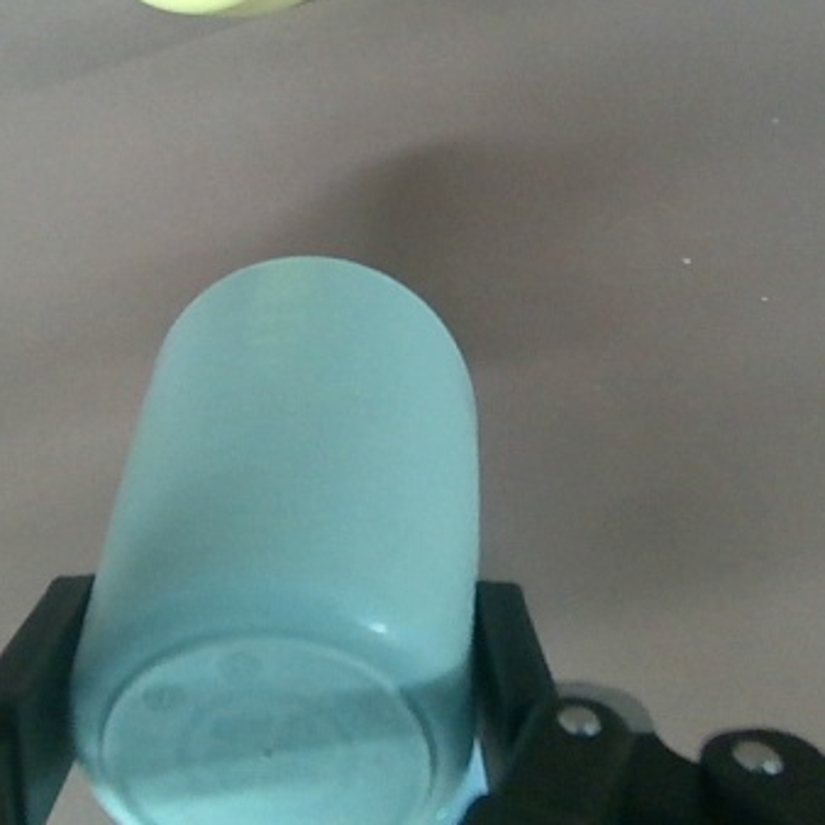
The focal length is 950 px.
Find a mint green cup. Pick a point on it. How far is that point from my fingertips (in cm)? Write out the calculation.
Where the fingertips would meet: at (293, 626), depth: about 16.4 cm
Mint green cup: at (277, 706), depth: about 12.6 cm
Ahead = object depth - fingertip depth = 12.6 - 16.4 = -3.8 cm
Right of the fingertips: about 0.0 cm
Down from the fingertips: about -0.3 cm
Total distance = sqrt(ahead^2 + right^2 + down^2) = sqrt((-3.8)^2 + 0.0^2 + (-0.3)^2) = 3.8 cm
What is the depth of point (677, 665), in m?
0.404
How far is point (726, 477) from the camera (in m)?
0.366
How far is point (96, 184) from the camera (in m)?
0.335
